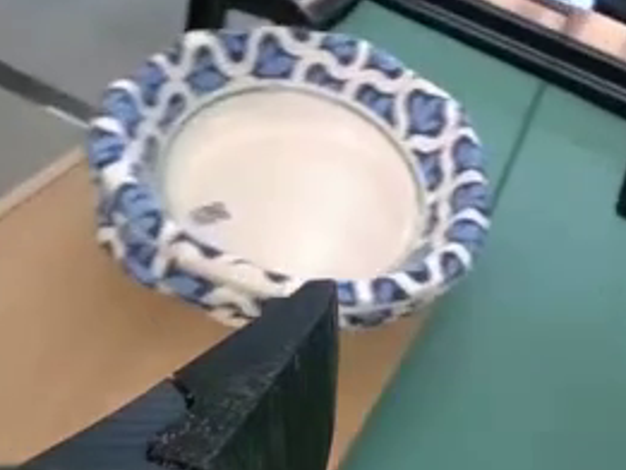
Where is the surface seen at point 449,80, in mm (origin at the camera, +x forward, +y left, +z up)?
(642, -116, 131)

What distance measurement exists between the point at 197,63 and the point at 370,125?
98 millimetres

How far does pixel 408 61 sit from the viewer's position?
25.77 inches

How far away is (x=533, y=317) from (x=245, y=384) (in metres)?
0.420

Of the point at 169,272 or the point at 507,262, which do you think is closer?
the point at 169,272

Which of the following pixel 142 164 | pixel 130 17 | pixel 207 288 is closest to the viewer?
pixel 207 288

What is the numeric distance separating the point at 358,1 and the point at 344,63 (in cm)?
30.5

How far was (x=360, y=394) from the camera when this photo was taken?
0.360 m

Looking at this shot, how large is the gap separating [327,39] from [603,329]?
0.799ft

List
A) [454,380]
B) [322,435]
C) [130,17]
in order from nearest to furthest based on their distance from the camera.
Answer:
[322,435]
[454,380]
[130,17]

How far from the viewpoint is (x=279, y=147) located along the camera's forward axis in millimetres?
419

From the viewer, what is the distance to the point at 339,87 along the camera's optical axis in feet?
1.420

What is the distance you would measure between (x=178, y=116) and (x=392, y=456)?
200 millimetres

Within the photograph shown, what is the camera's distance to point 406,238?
1.279ft

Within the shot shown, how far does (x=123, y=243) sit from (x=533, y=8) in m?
0.585

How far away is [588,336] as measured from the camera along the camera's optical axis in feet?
1.521

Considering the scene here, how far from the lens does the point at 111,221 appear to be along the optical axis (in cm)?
33.5

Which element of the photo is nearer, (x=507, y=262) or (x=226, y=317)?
(x=226, y=317)

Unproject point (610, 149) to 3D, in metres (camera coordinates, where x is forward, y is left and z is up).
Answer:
(0.611, -0.245, 0.069)

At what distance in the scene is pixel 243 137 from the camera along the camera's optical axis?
1.360 feet

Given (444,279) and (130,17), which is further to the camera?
(130,17)

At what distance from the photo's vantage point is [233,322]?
1.070ft

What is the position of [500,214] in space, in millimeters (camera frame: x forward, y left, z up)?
(533, -132, 14)
